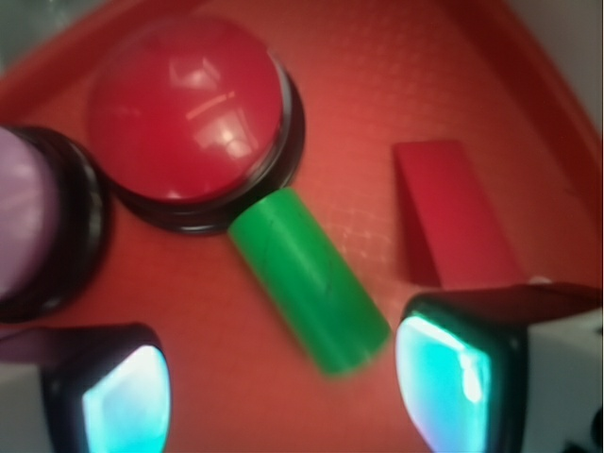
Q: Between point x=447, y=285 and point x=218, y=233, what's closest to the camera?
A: point x=447, y=285
